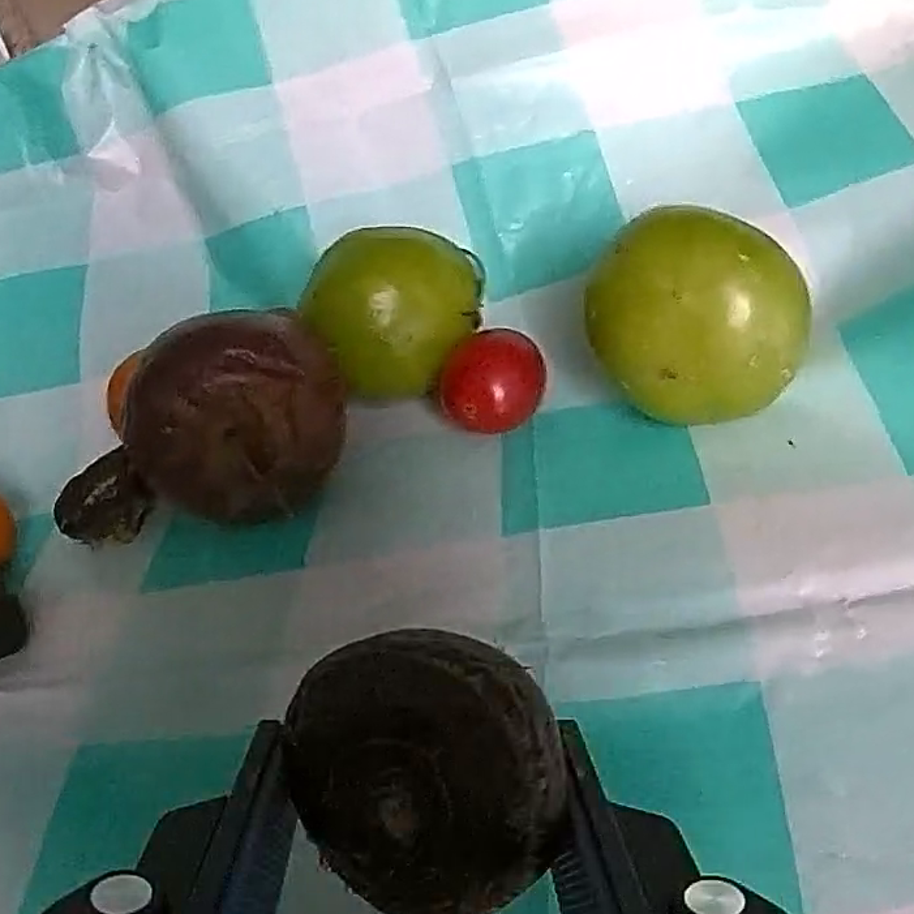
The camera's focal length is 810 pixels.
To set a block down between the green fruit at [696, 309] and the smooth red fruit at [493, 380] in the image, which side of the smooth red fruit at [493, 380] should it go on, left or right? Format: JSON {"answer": "right"}
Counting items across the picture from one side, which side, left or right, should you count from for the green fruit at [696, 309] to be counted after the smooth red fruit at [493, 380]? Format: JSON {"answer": "left"}
